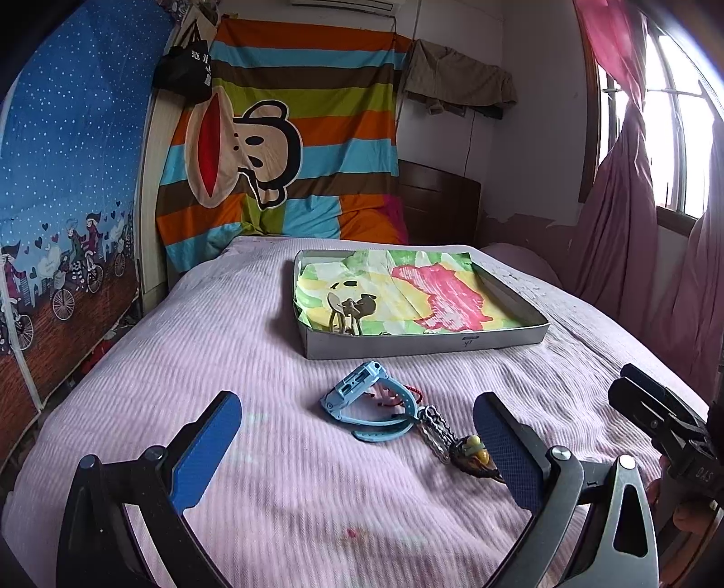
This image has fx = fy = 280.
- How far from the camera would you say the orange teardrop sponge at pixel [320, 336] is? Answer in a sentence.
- I can't see the orange teardrop sponge here.
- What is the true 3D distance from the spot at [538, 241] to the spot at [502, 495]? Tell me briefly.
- 57.9 in
